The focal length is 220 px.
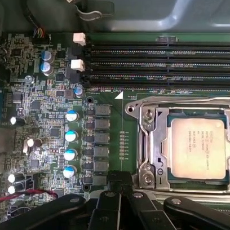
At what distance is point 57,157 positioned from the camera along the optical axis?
167 millimetres

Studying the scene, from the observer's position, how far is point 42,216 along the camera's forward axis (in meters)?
0.087

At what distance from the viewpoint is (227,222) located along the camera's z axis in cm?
8.6

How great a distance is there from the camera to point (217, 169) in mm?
160

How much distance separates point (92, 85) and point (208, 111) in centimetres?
8.8

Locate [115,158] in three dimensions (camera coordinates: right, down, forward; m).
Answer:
(0.000, 0.033, 0.167)

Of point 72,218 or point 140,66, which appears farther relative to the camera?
point 140,66

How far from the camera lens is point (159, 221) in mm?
87

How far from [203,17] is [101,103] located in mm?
95

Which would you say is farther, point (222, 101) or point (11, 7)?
point (222, 101)

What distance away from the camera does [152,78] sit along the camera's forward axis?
17.4 centimetres

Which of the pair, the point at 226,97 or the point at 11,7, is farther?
the point at 226,97

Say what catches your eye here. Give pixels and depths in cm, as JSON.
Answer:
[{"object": "silvery-tan cpu", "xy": [198, 146], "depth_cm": 16.1}]

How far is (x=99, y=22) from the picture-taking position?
170 mm

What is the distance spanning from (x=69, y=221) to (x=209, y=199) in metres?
0.110

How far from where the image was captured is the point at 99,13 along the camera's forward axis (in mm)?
158

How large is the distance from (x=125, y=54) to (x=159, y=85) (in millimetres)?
36

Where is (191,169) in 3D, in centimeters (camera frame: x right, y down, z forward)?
(5.4, 3.9, 16.0)
